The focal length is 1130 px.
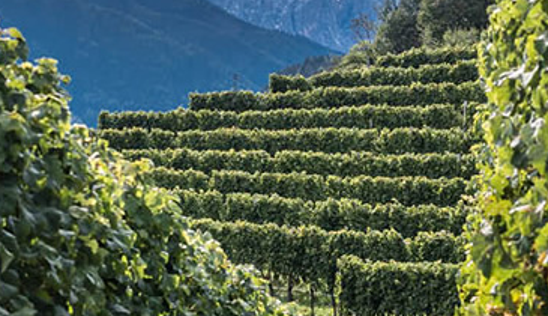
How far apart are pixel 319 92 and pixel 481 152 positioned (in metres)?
43.7

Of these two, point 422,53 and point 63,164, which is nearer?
point 63,164

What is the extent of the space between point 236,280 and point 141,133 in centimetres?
4300

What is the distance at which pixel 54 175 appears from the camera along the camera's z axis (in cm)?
530

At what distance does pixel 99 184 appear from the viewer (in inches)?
252

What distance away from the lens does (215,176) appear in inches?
1760

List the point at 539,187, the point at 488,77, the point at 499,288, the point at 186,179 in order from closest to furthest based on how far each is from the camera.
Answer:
1. the point at 539,187
2. the point at 499,288
3. the point at 488,77
4. the point at 186,179

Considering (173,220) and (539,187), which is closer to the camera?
(539,187)

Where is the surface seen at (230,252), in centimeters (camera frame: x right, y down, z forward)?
(-145, 319, 3904)

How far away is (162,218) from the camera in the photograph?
7491 millimetres

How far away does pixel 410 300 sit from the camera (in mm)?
31079

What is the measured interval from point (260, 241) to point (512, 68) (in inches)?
1298

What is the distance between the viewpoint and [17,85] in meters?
5.33

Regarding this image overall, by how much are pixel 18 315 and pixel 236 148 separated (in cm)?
4513

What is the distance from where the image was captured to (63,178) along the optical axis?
214 inches

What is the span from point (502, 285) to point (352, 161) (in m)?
36.9

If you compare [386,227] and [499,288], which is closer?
[499,288]

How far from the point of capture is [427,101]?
1807 inches

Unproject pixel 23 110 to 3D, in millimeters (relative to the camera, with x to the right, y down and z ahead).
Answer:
(-1109, -212, 5241)

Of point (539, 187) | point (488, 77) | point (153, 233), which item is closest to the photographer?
point (539, 187)

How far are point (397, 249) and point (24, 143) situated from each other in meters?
29.4

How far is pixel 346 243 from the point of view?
35.3 m

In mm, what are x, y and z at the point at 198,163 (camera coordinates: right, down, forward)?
(-3084, 216, 48028)
